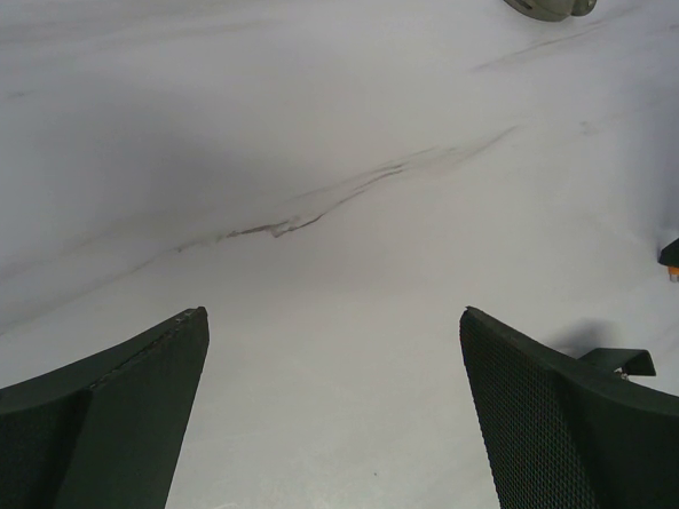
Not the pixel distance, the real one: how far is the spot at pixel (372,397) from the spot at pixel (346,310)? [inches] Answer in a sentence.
Measured point to point, the spot at pixel (372,397) and the spot at pixel (346,310) are 2.0 inches apart.
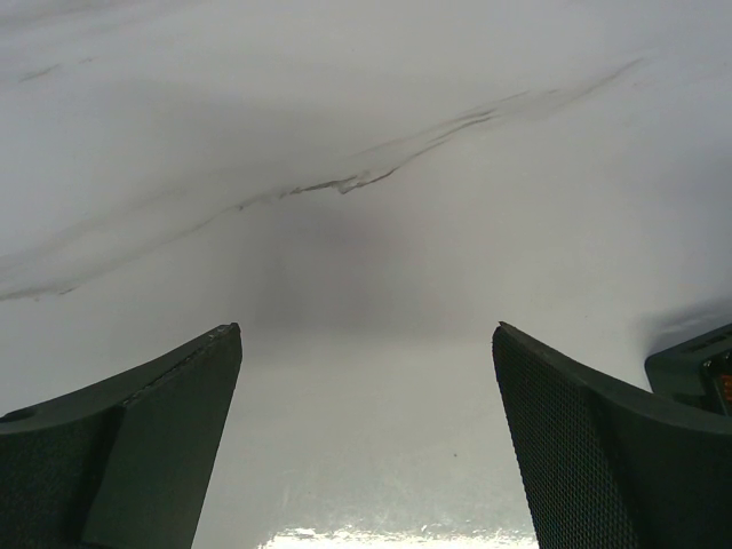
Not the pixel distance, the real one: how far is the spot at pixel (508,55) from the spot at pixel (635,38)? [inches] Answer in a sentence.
Measured point to point, the spot at pixel (508,55) and the spot at pixel (635,38) are 3.3 inches apart.
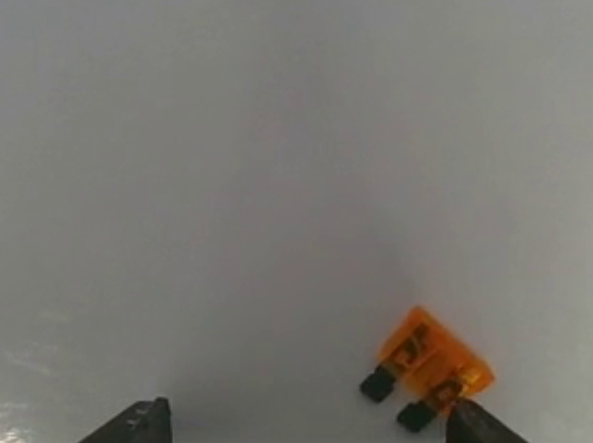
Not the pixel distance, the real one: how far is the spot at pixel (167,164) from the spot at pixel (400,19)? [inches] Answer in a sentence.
Measured point to point, the spot at pixel (167,164) and the spot at pixel (400,19) are 1.8 inches apart.
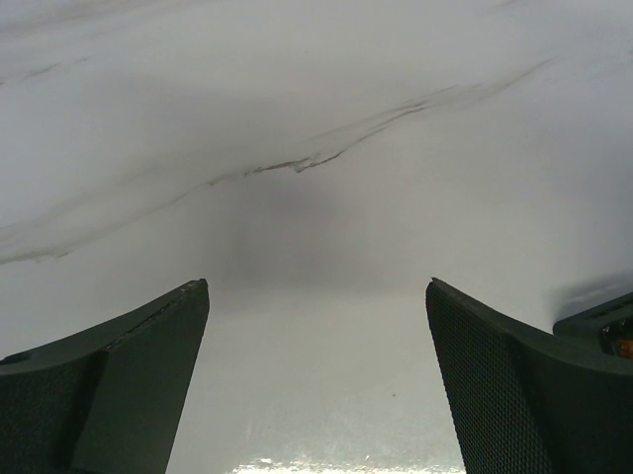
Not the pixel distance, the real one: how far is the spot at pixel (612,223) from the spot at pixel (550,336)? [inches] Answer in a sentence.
Measured point to point, the spot at pixel (612,223) and the spot at pixel (550,336) are 8.9 inches apart.
